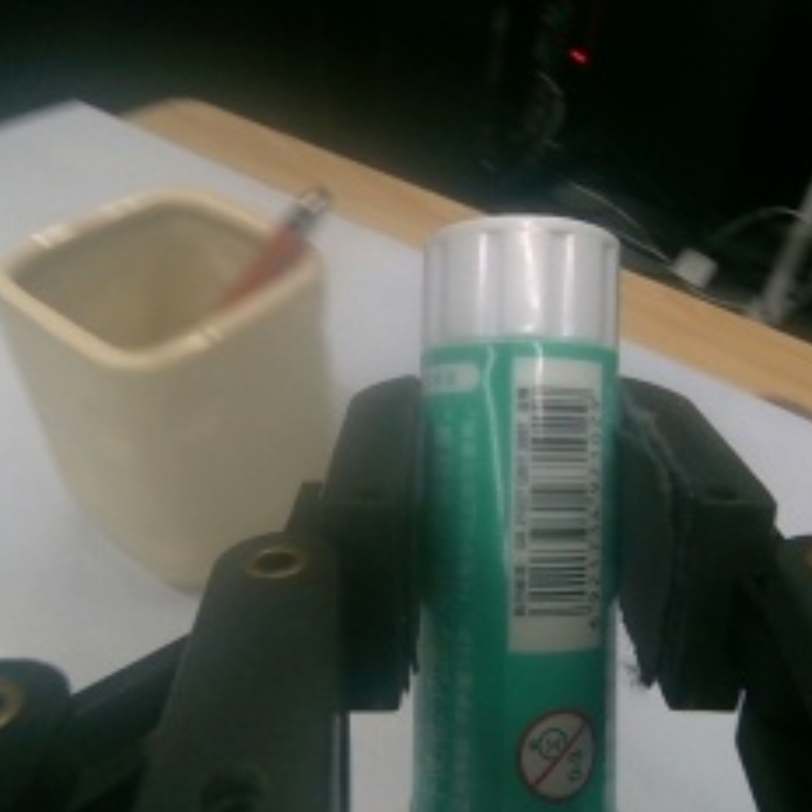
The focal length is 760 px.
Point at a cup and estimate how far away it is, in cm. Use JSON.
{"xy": [180, 383], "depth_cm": 20.5}
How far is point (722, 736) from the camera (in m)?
0.246
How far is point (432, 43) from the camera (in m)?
1.425
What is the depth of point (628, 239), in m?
1.845
